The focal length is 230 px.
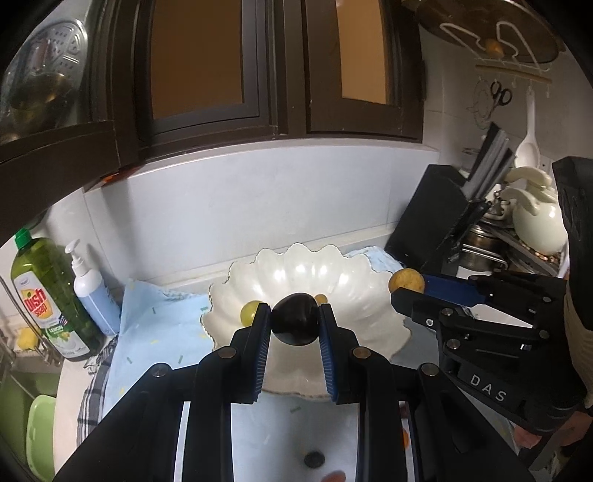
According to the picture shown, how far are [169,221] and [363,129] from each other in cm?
43.5

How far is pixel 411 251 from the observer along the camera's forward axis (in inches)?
16.82

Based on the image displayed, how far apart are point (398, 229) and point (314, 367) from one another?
1.099 feet

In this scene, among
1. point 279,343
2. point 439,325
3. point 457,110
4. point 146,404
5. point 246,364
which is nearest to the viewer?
point 146,404

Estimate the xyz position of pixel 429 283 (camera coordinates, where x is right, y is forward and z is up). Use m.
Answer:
(0.101, 0.147, -0.023)

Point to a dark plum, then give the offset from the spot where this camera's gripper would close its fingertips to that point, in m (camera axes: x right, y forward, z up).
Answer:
(295,323), offset (0.001, -0.019, -0.001)

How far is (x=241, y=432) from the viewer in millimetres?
197

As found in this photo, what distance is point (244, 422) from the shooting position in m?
0.209

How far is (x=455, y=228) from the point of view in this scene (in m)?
0.318

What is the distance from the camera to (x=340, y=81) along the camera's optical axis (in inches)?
14.31

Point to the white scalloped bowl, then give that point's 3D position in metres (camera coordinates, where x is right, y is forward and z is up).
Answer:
[355,270], at (0.106, 0.380, -0.031)

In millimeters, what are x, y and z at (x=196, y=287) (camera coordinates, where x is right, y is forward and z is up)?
(-176, 383, -64)

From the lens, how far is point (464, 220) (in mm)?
297

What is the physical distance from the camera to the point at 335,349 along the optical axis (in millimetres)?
80

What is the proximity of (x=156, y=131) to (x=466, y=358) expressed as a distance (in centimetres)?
53.9

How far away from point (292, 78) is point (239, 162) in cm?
20.3

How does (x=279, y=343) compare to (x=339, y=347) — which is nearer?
(x=339, y=347)

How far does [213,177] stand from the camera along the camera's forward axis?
0.320 meters

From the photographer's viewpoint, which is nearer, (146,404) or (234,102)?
(146,404)
